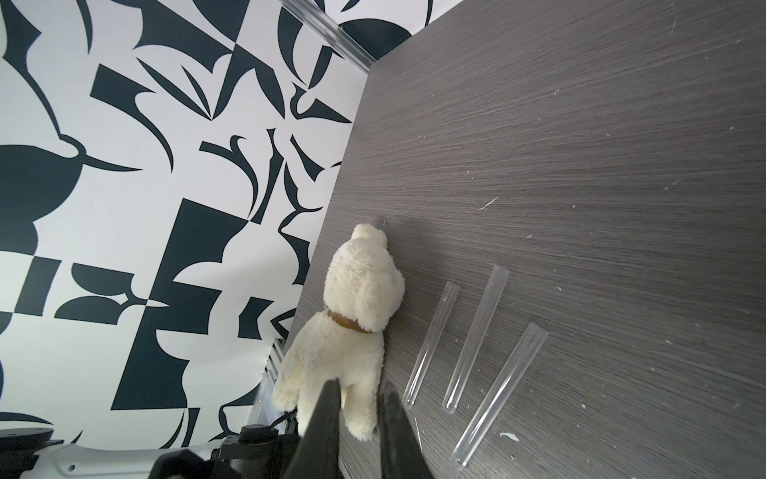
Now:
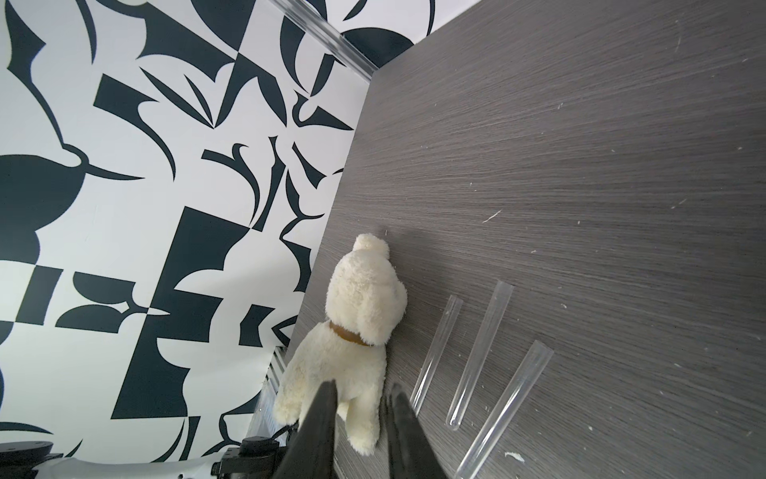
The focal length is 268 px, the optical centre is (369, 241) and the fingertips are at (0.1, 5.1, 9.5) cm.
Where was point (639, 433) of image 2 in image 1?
[630, 408]
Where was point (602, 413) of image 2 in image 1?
[595, 391]
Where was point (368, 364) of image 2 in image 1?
[366, 351]
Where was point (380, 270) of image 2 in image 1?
[378, 257]
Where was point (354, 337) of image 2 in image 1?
[352, 323]
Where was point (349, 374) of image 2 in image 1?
[347, 360]
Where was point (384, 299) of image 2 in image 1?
[381, 285]
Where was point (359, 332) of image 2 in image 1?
[357, 318]
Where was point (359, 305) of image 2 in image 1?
[357, 291]
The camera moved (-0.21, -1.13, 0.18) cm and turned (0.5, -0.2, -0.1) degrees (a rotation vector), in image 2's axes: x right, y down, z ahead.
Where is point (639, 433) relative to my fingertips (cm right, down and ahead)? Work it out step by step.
In image 1: (630, 408)
Lens distortion: small, but non-square pixels can throw off triangulation
Depth: about 17.9 cm
Right of the camera: about 18.1 cm
Down from the camera: about 11.9 cm
From the fingertips = (right, down, depth) - fingertips = (18.1, 11.9, 17.9) - (0.1, 5.1, 9.5) = (18.0, 6.8, 8.4) cm
Between the fingers? no
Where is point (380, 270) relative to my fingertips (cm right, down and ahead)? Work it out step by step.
In image 1: (378, 257)
Lens distortion: small, but non-square pixels can throw off triangulation
Depth: about 32.9 cm
Right of the camera: about 1.3 cm
Down from the camera: about 3.3 cm
From the fingertips = (right, down, depth) - fingertips = (1.3, 3.3, 32.9) - (0.1, 5.1, 9.5) = (1.2, -1.8, 23.4) cm
Between the fingers? no
